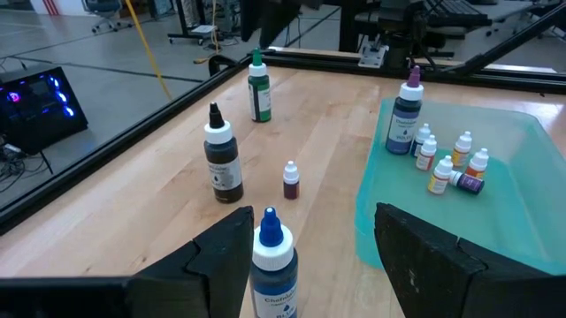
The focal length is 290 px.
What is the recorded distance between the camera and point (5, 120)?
2.082 meters

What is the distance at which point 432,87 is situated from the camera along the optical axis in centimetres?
65.6

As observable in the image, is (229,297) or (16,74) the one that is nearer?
(229,297)

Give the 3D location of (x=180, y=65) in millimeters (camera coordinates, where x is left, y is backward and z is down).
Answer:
(1355, -3697, -1251)

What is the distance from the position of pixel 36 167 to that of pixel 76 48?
136.48 inches

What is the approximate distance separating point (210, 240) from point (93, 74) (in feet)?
14.423

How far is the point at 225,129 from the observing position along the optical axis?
12.05 inches

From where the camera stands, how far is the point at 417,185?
0.373 metres

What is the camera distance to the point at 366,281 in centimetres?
26.4

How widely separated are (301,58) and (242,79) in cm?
17.7

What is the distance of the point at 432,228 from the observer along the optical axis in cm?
8.2

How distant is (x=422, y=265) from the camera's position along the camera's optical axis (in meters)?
0.075

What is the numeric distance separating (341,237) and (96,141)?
2538 millimetres

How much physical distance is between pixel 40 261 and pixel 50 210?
0.082 metres

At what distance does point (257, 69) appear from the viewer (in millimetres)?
459

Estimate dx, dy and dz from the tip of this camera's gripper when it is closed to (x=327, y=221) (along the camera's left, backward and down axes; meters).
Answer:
(-0.038, -0.216, 0.048)

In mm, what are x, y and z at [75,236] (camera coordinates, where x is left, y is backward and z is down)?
(231, -312, 82)

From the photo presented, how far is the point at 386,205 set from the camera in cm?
10.2

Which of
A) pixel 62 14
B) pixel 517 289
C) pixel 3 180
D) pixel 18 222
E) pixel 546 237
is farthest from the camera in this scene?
pixel 62 14

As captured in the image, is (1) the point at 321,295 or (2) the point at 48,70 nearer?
(1) the point at 321,295

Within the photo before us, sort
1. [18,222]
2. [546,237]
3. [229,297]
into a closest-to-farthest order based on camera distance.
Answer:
1. [229,297]
2. [546,237]
3. [18,222]

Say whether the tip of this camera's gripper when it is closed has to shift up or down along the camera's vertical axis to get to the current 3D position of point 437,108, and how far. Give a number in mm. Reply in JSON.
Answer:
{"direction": "up", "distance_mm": 97}

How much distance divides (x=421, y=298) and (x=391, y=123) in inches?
14.77

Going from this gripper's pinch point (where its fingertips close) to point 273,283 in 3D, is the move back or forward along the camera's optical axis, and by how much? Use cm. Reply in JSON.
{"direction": "forward", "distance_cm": 8.1}

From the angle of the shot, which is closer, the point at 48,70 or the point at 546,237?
the point at 546,237

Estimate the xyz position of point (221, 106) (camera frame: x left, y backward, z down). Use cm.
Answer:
(12.9, -58.0, -11.3)

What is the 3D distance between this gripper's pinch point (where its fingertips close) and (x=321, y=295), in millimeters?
177
